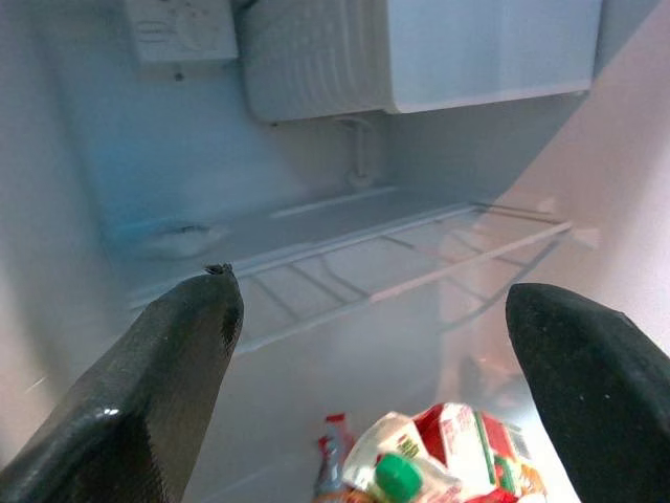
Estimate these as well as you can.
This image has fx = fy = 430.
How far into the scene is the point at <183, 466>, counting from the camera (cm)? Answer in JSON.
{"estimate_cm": 7.0}
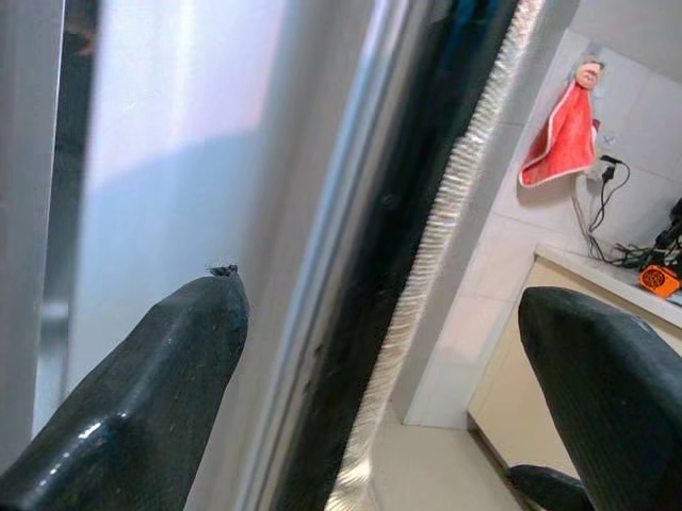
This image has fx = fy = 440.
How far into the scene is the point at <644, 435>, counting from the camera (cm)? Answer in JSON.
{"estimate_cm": 6.2}
